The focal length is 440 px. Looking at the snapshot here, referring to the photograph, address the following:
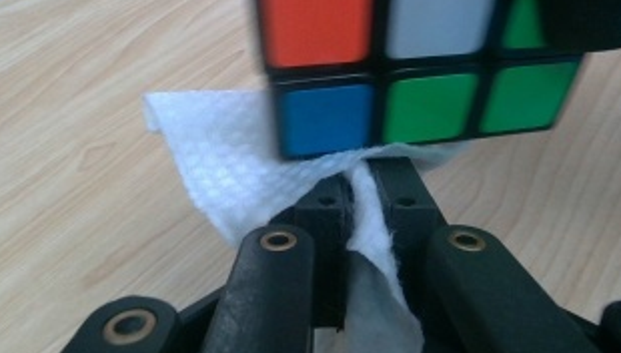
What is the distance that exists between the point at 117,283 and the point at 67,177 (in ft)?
0.221

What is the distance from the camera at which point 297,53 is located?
0.066 metres

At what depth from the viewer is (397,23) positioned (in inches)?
2.52

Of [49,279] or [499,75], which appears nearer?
[499,75]

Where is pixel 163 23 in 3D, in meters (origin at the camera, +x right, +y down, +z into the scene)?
(-0.096, -0.100, 0.279)

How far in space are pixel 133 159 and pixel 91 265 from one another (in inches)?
2.20

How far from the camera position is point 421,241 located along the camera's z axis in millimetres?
78

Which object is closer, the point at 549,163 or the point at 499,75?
the point at 499,75

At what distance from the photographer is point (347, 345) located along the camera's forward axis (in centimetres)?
8.1

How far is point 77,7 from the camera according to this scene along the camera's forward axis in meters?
0.296

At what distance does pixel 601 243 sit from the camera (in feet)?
0.579

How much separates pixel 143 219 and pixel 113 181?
0.029 metres

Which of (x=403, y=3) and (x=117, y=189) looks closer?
(x=403, y=3)

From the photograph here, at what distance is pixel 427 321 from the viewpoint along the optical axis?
76 millimetres

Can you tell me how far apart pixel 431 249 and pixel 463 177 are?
0.136 m

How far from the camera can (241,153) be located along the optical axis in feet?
0.320

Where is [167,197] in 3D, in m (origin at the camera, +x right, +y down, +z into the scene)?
(-0.066, 0.010, 0.200)

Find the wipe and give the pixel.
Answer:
(253,179)
